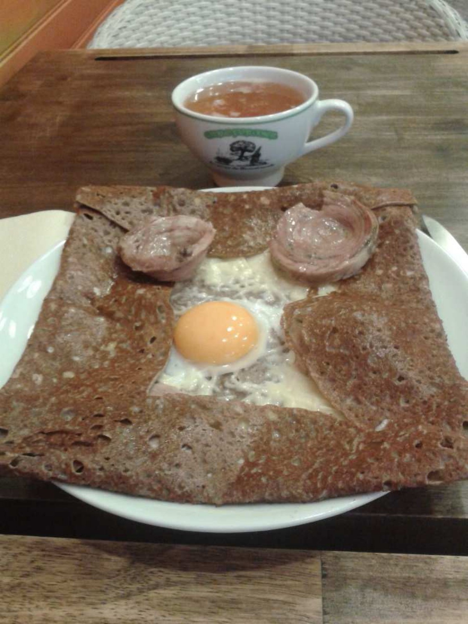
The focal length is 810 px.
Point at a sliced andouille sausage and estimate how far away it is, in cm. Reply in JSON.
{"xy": [324, 239], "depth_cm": 49.1}
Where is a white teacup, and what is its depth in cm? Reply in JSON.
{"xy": [254, 130], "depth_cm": 51.6}
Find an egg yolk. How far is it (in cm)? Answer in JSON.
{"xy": [215, 333], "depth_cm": 44.8}
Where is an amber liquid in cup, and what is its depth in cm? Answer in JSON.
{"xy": [244, 99], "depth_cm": 55.5}
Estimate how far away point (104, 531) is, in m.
0.425
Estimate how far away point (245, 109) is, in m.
0.544
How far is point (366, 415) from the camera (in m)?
0.412
